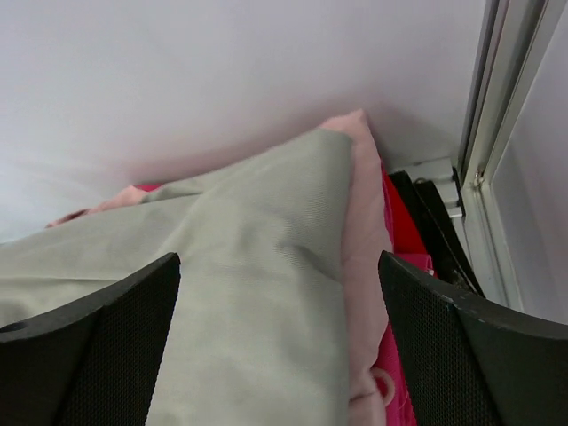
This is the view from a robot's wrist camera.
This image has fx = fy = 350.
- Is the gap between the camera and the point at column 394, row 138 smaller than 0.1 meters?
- no
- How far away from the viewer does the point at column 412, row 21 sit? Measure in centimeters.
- ~21.7 centimeters
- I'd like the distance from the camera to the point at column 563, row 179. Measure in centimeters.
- ~21.4 centimeters
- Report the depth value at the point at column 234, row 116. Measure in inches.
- ~11.8 inches
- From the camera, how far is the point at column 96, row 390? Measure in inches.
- ~3.3 inches
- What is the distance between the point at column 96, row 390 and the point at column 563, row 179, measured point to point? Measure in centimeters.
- ~26.4 centimeters
